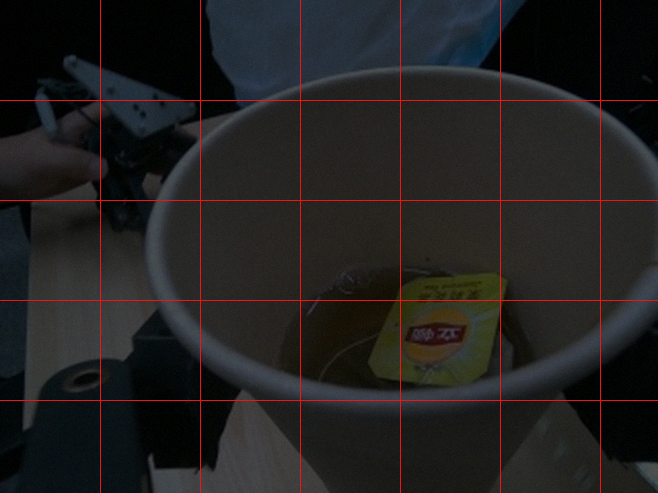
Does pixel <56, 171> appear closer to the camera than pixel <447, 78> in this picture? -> No.
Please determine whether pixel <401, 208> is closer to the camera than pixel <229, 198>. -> No.
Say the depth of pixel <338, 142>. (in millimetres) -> 101
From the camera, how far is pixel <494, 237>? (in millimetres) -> 110
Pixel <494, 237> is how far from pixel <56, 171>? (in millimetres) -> 395
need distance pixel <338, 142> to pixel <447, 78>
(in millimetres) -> 27
